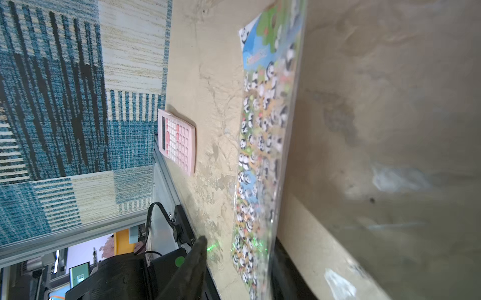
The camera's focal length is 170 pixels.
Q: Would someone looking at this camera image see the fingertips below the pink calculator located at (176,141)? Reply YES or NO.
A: YES
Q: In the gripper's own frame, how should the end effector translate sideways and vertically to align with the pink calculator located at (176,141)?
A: left 10.2 cm, then down 2.7 cm
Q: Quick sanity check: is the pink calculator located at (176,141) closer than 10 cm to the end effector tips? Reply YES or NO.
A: NO
